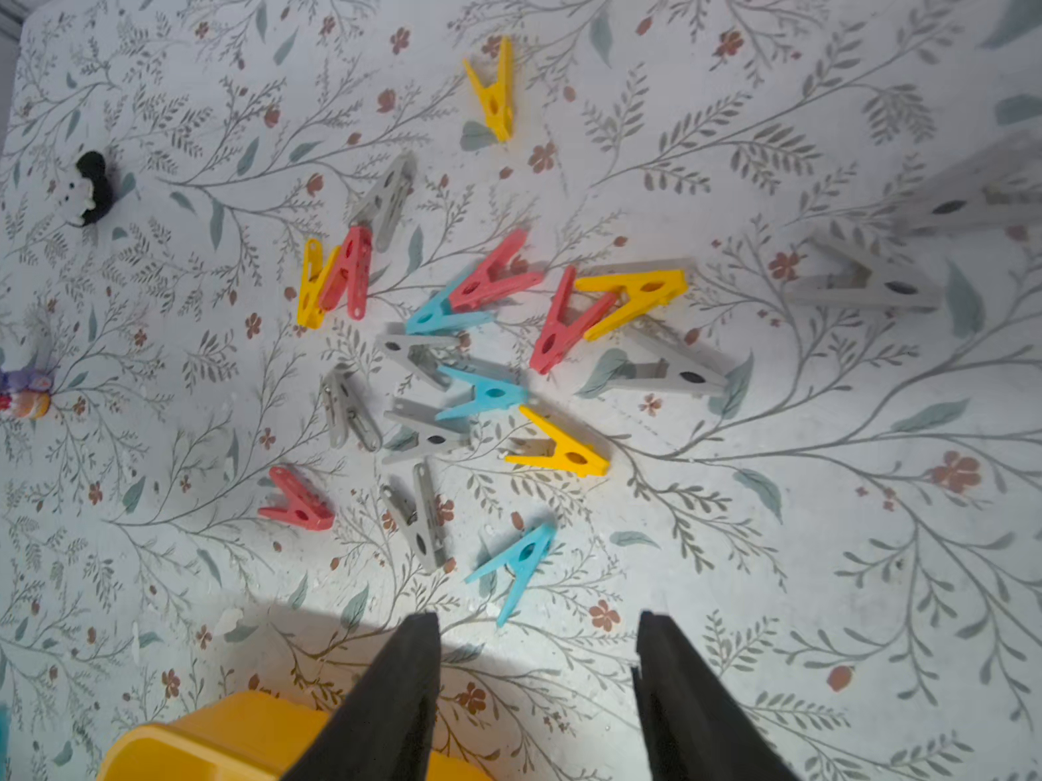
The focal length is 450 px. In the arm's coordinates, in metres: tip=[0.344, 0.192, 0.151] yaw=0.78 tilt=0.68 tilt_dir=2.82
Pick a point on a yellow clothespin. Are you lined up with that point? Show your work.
Yellow clothespin: at (574, 459)
Spot straight below the gripper: (635, 535)
Gap right in the picture ≈ -0.028 m
Gap up in the picture ≈ 0.037 m
Picture right, in the arm's axes = (cos(yaw), sin(yaw)) = (cos(0.78), sin(0.78)) = (0.711, 0.703)
Picture up, in the arm's axes = (-sin(yaw), cos(yaw)) = (-0.703, 0.711)
Move = gap right × picture right + gap up × picture up = -0.028 × (0.711, 0.703) + 0.037 × (-0.703, 0.711) = (-0.046, 0.007) m
New position = tip + move = (0.344, 0.192) + (-0.046, 0.007) = (0.298, 0.199) m
Distance to move = √((-0.046)² + 0.007²) = 0.047 m
Lined up (within 0.02 m)? 0.047 ≥ 0.02, so no
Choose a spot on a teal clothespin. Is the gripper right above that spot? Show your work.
Teal clothespin: at (525, 553)
Spot straight below the gripper: (635, 535)
Gap right in the picture ≈ -0.057 m
Gap up in the picture ≈ -0.010 m
Picture right, in the arm's axes = (cos(yaw), sin(yaw)) = (cos(0.78), sin(0.78)) = (0.711, 0.703)
Picture up, in the arm's axes = (-sin(yaw), cos(yaw)) = (-0.703, 0.711)
Move = gap right × picture right + gap up × picture up = -0.057 × (0.711, 0.703) + (-0.010) × (-0.703, 0.711) = (-0.033, -0.047) m
New position = tip + move = (0.344, 0.192) + (-0.033, -0.047) = (0.311, 0.145) m
Distance to move = √((-0.033)² + (-0.047)²) = 0.057 m
Lined up (within 0.02 m)? 0.057 ≥ 0.02, so no
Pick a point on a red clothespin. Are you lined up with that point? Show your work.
Red clothespin: at (309, 515)
Spot straight below the gripper: (635, 535)
Gap right in the picture ≈ -0.200 m
Gap up in the picture ≈ 0.002 m
Picture right, in the arm's axes = (cos(yaw), sin(yaw)) = (cos(0.78), sin(0.78)) = (0.711, 0.703)
Picture up, in the arm's axes = (-sin(yaw), cos(yaw)) = (-0.703, 0.711)
Move = gap right × picture right + gap up × picture up = -0.200 × (0.711, 0.703) + 0.002 × (-0.703, 0.711) = (-0.144, -0.139) m
New position = tip + move = (0.344, 0.192) + (-0.144, -0.139) = (0.200, 0.053) m
Distance to move = √((-0.144)² + (-0.139)²) = 0.200 m
Lined up (within 0.02 m)? 0.200 ≥ 0.02, so no
